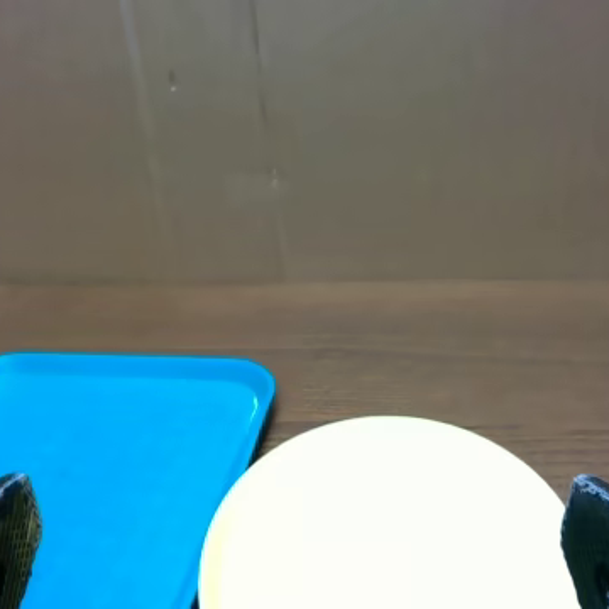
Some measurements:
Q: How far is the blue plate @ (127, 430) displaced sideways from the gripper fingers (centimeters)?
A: 13.2 cm to the left
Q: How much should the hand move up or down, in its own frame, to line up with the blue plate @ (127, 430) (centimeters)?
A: 19.2 cm down
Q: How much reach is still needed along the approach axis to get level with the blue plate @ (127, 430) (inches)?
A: 10.5 in
